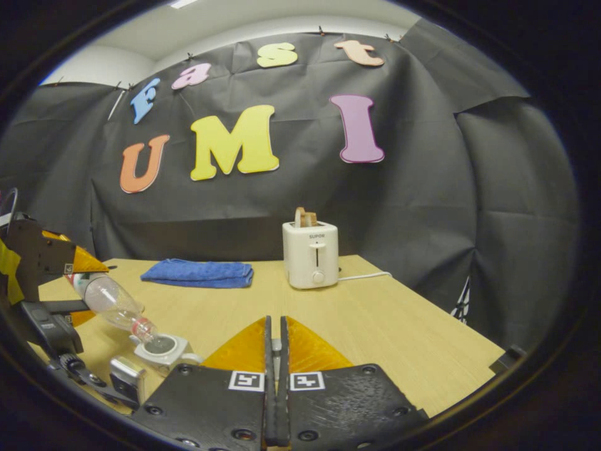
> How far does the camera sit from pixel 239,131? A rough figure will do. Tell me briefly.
About 70 cm.
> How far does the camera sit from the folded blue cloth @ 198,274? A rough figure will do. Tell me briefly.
About 50 cm.
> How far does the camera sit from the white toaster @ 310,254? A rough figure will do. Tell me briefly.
About 47 cm.
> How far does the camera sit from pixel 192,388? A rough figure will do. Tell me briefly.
About 5 cm.
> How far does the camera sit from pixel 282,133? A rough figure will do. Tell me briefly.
About 68 cm.
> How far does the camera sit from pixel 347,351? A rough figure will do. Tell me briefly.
About 23 cm.
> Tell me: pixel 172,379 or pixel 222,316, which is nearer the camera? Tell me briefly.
Pixel 172,379 sits closer.
